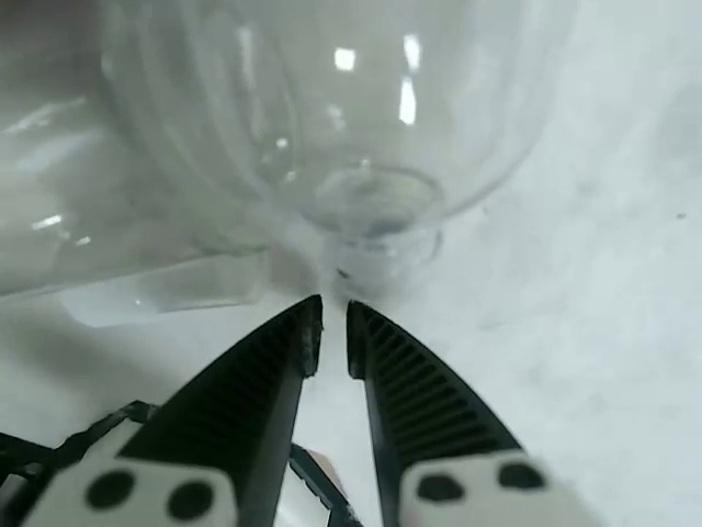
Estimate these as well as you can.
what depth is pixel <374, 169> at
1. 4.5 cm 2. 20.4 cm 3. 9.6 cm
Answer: 3.
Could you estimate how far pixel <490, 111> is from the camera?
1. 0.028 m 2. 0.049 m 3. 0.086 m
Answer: 3.
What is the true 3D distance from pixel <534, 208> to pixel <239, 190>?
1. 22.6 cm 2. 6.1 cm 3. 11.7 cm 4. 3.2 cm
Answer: 2.
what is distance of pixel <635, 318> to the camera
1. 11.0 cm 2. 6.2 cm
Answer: 1.
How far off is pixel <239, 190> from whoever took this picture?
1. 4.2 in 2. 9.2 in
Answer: 1.
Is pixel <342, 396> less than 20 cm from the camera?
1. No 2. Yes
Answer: 2.
